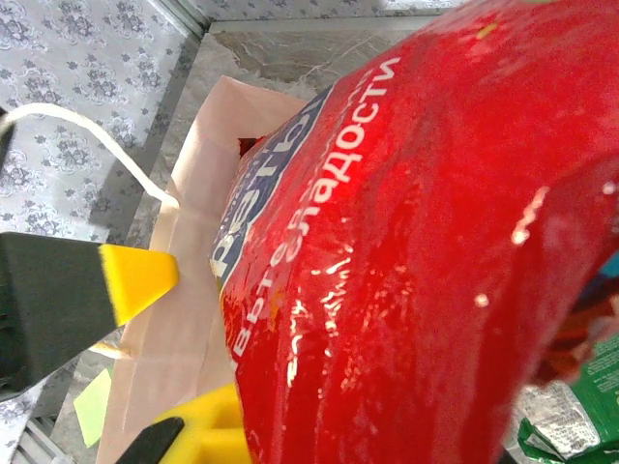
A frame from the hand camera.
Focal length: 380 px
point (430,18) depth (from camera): 18.4in
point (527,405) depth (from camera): 11.4in
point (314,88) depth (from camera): 20.3in
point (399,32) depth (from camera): 18.8in
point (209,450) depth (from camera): 2.3in
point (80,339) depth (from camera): 5.8in
